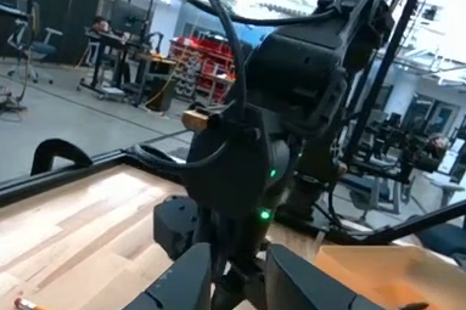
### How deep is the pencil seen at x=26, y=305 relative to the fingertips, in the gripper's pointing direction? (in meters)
0.194

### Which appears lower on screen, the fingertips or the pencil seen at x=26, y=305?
the pencil seen at x=26, y=305

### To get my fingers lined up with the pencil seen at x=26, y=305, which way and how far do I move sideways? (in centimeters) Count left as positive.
17.2

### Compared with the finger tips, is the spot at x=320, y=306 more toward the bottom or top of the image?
bottom

